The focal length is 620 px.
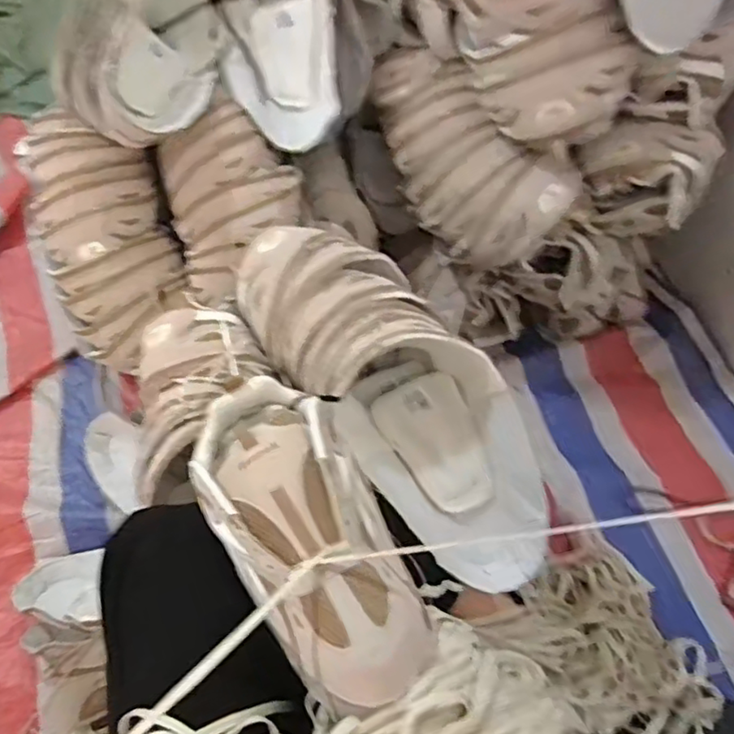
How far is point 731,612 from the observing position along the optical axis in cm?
81.0

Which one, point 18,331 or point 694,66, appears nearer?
point 694,66

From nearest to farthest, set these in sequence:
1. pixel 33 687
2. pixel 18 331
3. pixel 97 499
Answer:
1. pixel 33 687
2. pixel 97 499
3. pixel 18 331

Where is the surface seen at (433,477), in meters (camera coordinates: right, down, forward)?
(0.059, 0.109, 0.604)

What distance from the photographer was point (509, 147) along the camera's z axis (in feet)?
2.604

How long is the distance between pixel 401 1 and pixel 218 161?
12.56 inches

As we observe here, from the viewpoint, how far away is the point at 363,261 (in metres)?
0.650

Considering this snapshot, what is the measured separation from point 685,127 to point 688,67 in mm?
63

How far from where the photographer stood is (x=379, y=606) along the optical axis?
41.9 cm

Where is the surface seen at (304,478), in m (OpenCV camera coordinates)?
(-0.048, 0.083, 0.449)

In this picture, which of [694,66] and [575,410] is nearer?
[694,66]

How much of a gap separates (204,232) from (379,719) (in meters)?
0.611

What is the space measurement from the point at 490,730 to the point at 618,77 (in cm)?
65.0

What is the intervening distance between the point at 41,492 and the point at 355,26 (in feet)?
2.435

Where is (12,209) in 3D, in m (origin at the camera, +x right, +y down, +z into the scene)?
(-0.620, -0.272, 1.031)

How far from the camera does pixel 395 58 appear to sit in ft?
2.939

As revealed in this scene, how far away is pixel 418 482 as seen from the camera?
60.2 cm

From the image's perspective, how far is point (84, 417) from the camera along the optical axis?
0.886 m

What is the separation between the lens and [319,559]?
42.6cm

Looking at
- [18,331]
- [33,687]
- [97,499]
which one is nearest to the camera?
[33,687]

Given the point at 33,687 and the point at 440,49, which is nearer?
the point at 33,687

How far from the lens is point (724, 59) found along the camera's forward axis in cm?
74.2

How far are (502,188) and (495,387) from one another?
0.289m
